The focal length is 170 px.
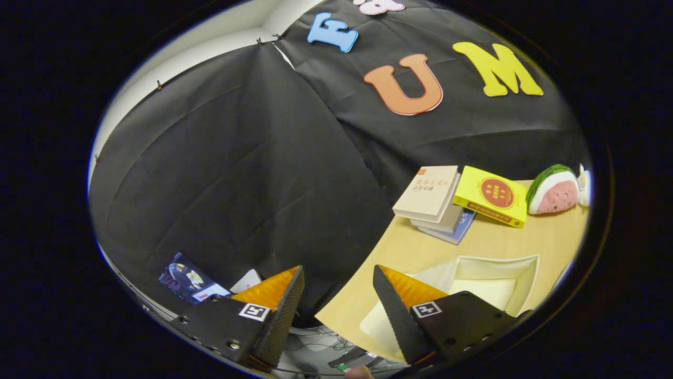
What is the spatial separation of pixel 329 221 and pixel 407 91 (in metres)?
0.824

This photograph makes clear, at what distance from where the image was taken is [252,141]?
2.071ft

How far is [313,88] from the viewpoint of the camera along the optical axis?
2.512ft

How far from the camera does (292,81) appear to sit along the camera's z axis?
653 mm

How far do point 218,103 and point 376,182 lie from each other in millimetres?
988

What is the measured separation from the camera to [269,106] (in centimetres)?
62.9

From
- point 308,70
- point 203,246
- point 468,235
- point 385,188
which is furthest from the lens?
point 385,188

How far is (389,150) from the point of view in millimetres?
845

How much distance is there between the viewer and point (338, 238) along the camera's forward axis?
92.3cm

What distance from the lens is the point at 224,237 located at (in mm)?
630

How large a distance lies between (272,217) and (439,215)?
692mm

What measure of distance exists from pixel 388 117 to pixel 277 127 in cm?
51.9

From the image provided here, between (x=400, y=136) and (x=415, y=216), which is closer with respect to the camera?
(x=415, y=216)

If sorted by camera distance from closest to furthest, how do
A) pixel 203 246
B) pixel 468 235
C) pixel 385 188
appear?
pixel 468 235
pixel 203 246
pixel 385 188

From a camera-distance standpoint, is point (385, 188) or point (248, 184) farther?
point (385, 188)

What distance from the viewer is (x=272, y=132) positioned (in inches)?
26.26

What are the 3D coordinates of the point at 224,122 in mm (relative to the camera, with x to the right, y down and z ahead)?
(-515, -352, 546)

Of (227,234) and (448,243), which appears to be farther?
(227,234)

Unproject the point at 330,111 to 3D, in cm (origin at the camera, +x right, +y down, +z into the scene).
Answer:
(-5.8, -51.5, 83.9)

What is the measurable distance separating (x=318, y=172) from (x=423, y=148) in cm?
52.5

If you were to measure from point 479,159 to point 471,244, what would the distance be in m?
0.455

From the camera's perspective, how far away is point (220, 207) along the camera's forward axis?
607 millimetres

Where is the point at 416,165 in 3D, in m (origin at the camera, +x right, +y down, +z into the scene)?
(0.387, -0.158, 0.805)
